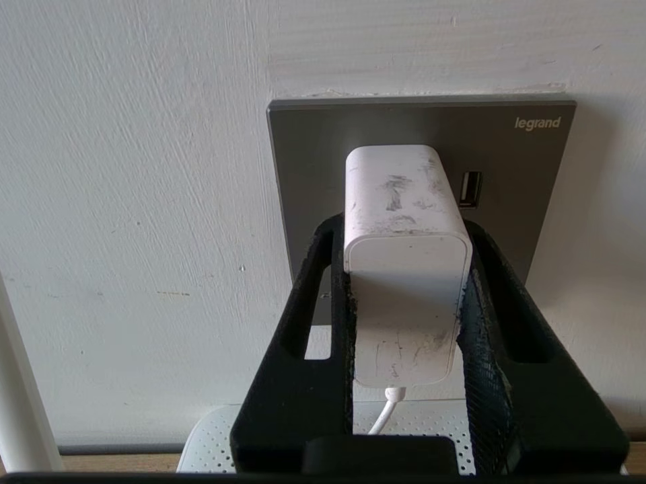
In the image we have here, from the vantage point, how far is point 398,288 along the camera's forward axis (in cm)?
10.6

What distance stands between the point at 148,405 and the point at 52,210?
125 millimetres

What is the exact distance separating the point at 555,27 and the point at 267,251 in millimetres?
124

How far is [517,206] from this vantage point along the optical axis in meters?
0.14

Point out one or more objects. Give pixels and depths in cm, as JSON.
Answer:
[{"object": "white router", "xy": [404, 423], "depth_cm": 20.6}, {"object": "dark grey wall socket", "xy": [511, 154], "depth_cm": 13.2}, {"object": "white adapter", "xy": [404, 269], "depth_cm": 10.3}]

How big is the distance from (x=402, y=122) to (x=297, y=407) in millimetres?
92

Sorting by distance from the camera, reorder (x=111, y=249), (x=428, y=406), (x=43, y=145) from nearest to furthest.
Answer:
(x=43, y=145) < (x=111, y=249) < (x=428, y=406)

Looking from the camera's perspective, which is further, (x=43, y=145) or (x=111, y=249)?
(x=111, y=249)

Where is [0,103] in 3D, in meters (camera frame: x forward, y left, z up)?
(0.147, 0.101, 0.044)

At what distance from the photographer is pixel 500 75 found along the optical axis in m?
0.13

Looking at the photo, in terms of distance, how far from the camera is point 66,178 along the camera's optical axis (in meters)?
0.16

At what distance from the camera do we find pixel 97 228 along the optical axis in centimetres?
17.4

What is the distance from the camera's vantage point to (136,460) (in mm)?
267

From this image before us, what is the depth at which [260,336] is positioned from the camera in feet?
0.67

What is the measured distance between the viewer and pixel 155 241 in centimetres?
17.6

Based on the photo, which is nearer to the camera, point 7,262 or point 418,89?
point 418,89

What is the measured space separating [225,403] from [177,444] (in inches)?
2.14

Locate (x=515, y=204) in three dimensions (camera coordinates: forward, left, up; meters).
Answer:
(0.142, -0.065, 0.013)
